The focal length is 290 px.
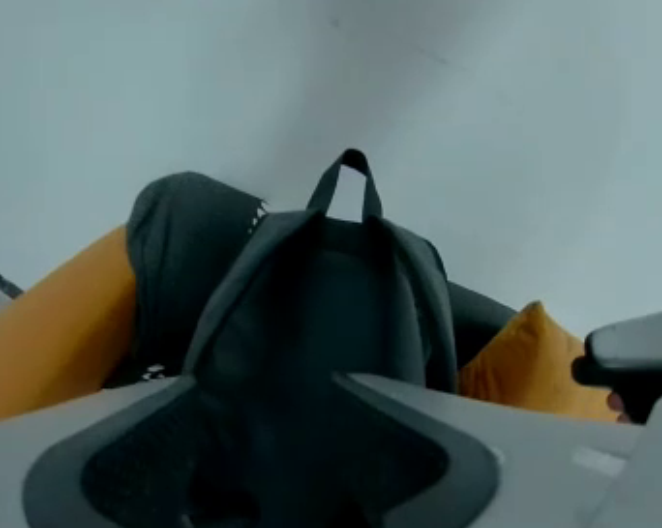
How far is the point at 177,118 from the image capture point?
386 millimetres

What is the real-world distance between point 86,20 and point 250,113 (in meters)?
0.34

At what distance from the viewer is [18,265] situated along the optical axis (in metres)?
0.53

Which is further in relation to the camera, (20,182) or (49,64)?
(20,182)

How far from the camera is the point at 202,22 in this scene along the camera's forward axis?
12.32 inches

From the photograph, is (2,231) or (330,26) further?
(2,231)

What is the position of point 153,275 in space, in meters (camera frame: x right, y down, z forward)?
(-0.260, 0.021, 0.382)

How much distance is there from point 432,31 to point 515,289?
49.2cm

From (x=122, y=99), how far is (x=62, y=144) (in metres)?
0.17

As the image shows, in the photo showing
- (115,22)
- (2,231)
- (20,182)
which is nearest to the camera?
(115,22)

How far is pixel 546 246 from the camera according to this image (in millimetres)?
520

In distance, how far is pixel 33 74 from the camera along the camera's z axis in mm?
301

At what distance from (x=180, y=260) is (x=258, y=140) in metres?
0.22

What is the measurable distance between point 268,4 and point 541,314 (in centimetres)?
56.6

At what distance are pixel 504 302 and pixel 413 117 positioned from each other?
1.374 feet

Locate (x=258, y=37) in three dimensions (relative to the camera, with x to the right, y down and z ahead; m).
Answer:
(-0.091, -0.320, 0.334)

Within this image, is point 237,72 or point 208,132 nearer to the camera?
point 237,72

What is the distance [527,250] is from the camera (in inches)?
20.60

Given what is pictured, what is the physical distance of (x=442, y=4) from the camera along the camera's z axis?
318mm

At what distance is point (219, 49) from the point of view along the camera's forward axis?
33.7 centimetres

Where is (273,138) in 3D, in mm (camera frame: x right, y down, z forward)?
(-83, -192, 412)

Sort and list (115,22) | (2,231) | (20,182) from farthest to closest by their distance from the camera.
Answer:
(2,231), (20,182), (115,22)

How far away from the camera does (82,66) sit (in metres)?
0.32
